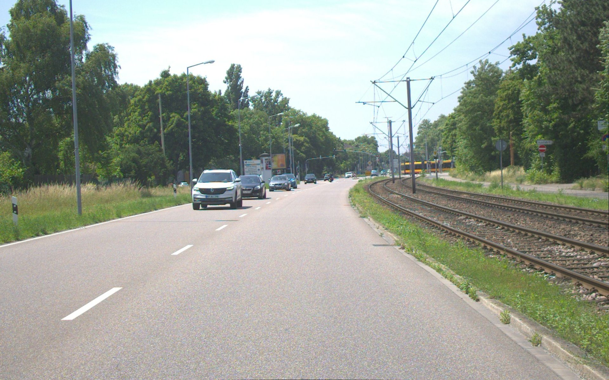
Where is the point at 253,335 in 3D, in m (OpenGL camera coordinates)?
(-0.45, -1.36, -9.98)

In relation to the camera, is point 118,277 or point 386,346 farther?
point 118,277

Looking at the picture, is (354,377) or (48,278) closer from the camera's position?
(354,377)

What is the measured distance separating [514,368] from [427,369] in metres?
0.66

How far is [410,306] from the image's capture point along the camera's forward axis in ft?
40.0

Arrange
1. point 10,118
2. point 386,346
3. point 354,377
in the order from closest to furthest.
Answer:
point 354,377 → point 386,346 → point 10,118

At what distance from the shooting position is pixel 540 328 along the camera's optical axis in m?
9.81

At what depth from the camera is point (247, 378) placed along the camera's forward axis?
796 cm

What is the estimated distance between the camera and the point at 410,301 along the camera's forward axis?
12.4 m

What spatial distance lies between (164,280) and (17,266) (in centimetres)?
412

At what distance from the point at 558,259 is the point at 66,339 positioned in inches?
421

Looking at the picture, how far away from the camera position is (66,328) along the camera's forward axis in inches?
416

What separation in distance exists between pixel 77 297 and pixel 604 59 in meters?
53.2

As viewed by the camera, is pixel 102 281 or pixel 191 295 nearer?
pixel 191 295

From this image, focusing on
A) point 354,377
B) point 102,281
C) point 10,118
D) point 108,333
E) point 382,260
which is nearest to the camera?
point 354,377

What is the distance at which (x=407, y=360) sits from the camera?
864cm

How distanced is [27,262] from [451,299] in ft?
29.1

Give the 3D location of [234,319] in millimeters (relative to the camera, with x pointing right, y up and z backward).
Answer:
(-686, -1345, -11005)

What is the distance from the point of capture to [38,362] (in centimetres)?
863

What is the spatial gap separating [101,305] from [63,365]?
382 cm

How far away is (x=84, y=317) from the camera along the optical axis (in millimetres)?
11265

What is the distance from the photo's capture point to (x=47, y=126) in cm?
7134

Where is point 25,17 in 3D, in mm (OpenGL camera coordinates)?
(-19100, 11577, -74967)
